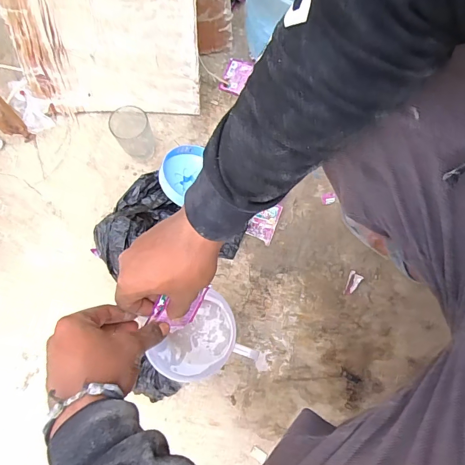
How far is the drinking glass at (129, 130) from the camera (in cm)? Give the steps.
Edges: (123, 106), (141, 161)
Real span ≈ 10.2 cm
Span in the image = √((141 − 123)² + (161 − 106)²) = 58 px
Focal length ≈ 370 px
Distance = focal length × real span ÷ span in the image = 370 × 10.2 ÷ 58 = 65.1 cm
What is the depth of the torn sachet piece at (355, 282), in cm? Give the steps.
Edges: (358, 273), (344, 294)
Real span ≈ 4.2 cm
Span in the image = √((358 − 344)² + (294 − 273)²) = 25 px
Distance = focal length × real span ÷ span in the image = 370 × 4.2 ÷ 25 = 62.2 cm
